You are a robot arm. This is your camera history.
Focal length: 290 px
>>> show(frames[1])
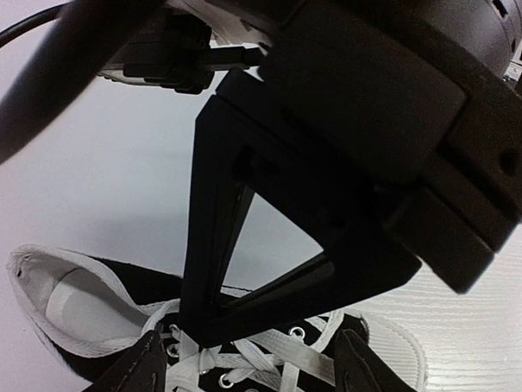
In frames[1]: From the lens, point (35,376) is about 14.6 cm away.
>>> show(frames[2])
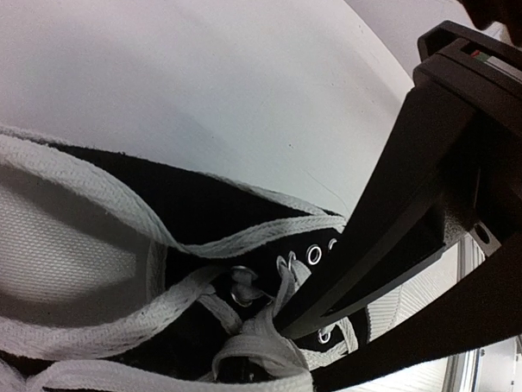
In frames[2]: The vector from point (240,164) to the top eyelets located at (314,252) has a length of 7.8 cm.
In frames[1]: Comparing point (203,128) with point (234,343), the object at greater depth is point (234,343).
